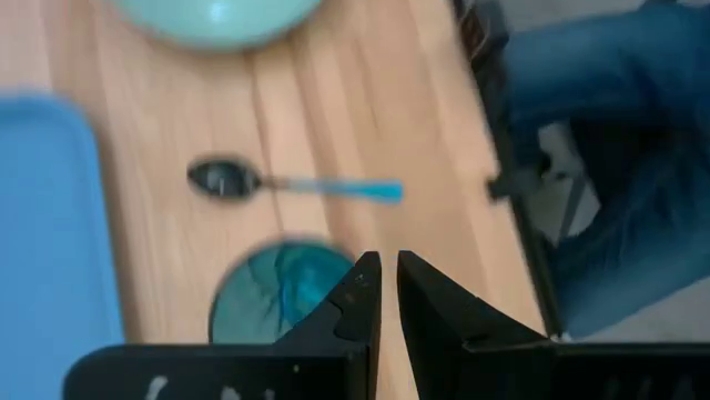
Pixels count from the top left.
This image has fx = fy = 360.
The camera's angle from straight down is 9°.
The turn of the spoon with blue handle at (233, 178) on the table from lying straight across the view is 1°.
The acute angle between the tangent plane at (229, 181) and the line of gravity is 63°.
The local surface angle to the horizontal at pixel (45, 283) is 1°.
